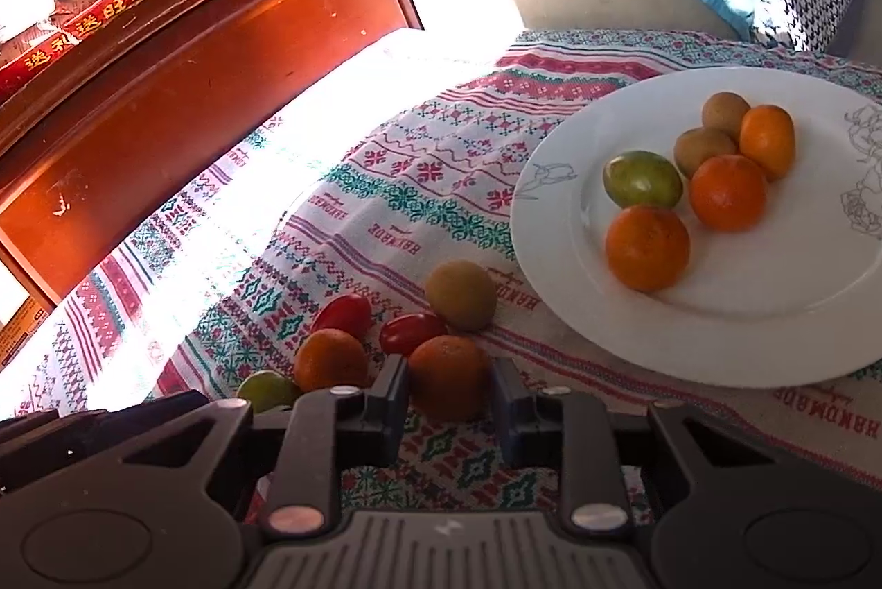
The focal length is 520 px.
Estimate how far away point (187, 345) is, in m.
0.258
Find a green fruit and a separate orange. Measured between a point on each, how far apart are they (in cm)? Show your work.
Green fruit: at (636, 179), depth: about 20.1 cm
Separate orange: at (648, 245), depth: about 17.1 cm
Gap across the image: about 2.8 cm
Depth gap = 20.1 - 17.1 = 3.0 cm
Total distance = sqrt(gap across the image^2 + depth gap^2) = sqrt(2.8^2 + 3.0^2) = 4.1 cm
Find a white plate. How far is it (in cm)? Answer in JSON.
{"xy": [848, 260], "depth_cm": 15.3}
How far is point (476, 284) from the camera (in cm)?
20.2
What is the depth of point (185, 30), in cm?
35.4
